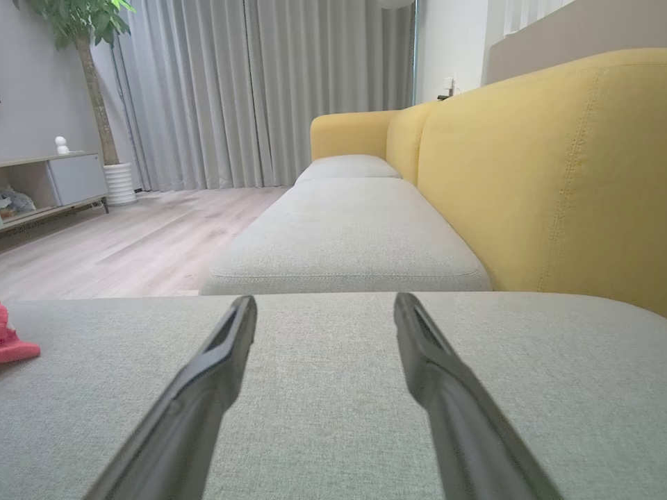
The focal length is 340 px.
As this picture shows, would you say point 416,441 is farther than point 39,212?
No

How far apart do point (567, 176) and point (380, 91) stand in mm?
3204

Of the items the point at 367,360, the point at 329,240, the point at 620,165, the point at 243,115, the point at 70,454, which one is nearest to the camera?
the point at 70,454

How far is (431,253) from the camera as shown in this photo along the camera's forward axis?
649 millimetres

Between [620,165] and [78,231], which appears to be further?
[78,231]

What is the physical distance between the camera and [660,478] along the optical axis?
7.68 inches

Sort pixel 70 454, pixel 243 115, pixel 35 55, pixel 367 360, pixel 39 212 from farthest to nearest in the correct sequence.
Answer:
pixel 243 115
pixel 35 55
pixel 39 212
pixel 367 360
pixel 70 454

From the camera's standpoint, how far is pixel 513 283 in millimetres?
633

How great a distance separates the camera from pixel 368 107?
3.45m

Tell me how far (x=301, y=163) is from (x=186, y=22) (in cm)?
164.8

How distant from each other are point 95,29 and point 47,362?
3415 millimetres

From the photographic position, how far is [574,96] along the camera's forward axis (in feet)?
1.71

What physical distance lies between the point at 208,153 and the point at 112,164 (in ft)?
3.06

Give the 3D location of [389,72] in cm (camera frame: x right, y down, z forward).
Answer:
(52.0, -165.7, 335.0)

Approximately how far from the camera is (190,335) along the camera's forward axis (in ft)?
1.14

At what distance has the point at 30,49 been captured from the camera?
2.46 m

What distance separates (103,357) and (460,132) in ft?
3.19

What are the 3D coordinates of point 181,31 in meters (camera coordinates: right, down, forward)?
(-1.428, -2.052, 3.283)

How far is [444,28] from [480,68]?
82.2 centimetres

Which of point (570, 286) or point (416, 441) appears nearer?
point (416, 441)

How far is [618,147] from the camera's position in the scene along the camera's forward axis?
49.0 centimetres

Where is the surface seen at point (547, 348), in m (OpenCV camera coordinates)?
(0.201, 0.093, 0.320)

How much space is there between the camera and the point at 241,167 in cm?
366.4
